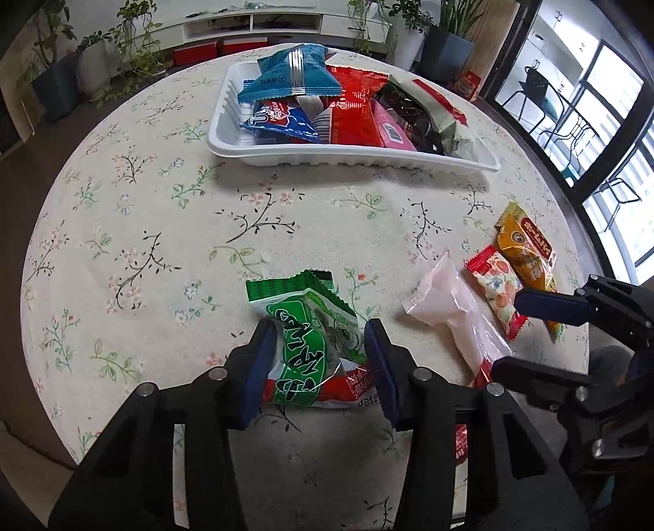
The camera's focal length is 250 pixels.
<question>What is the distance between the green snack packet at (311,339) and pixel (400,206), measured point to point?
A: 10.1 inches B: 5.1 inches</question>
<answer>B: 5.1 inches</answer>
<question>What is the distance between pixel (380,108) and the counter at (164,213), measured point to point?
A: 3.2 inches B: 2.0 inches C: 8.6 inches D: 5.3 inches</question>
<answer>C: 8.6 inches</answer>
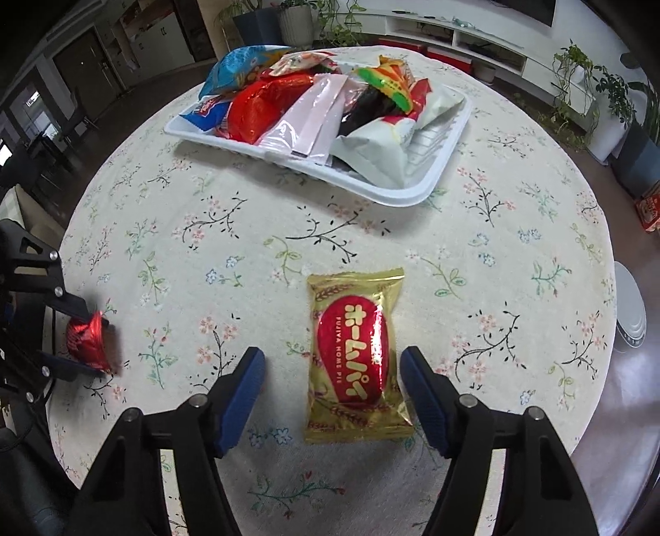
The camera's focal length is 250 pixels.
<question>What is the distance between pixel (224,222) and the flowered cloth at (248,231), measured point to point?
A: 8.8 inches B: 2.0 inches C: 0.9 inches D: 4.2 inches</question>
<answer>C: 0.9 inches</answer>
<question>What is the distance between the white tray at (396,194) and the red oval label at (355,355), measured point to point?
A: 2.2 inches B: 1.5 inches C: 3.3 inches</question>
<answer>C: 3.3 inches</answer>
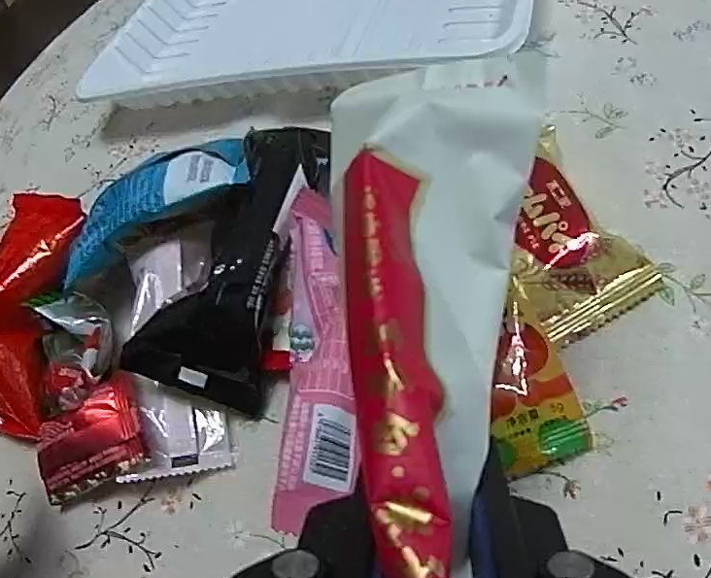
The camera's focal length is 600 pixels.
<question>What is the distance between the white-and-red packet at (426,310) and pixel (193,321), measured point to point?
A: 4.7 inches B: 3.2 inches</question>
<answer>A: 4.7 inches</answer>
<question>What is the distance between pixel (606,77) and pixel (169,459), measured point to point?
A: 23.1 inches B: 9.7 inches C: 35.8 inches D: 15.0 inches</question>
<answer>B: 9.7 inches</answer>
